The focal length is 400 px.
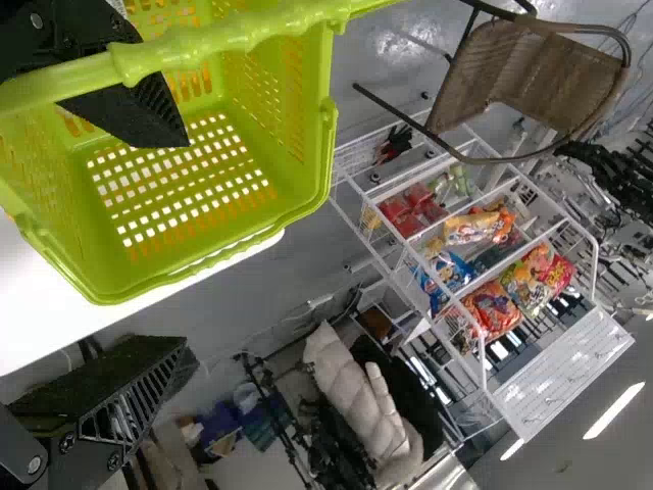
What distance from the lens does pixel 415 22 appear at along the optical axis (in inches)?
65.23

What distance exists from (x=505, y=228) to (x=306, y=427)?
217.5cm

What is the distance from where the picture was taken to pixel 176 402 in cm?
325.3

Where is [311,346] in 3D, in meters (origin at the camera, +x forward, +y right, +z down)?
(3.294, -0.115, 0.867)

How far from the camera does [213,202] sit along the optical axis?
438 mm

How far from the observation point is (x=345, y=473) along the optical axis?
112.37 inches

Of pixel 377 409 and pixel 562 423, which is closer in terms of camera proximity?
pixel 377 409

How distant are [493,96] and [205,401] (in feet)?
10.919

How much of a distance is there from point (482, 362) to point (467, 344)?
0.139 meters

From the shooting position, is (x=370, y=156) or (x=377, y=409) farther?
(x=377, y=409)

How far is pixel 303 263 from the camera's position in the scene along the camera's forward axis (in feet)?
9.149

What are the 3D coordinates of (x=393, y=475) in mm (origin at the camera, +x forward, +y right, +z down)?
(3058, 520, 1802)

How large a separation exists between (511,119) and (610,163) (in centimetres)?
146.1

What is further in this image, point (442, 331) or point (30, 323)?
point (442, 331)

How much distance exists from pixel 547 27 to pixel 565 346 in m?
1.212

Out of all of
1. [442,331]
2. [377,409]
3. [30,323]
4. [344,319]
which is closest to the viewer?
[30,323]

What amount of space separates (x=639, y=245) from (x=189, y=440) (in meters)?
4.040

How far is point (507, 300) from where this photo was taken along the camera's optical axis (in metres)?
1.651

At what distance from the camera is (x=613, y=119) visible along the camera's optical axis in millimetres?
4602

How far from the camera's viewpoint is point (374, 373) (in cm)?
314.4

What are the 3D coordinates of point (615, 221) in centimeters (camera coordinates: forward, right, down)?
(307.6, 224.8, -15.6)

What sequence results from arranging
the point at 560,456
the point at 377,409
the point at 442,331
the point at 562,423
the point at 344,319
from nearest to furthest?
1. the point at 442,331
2. the point at 377,409
3. the point at 344,319
4. the point at 560,456
5. the point at 562,423

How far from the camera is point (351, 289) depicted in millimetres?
3639
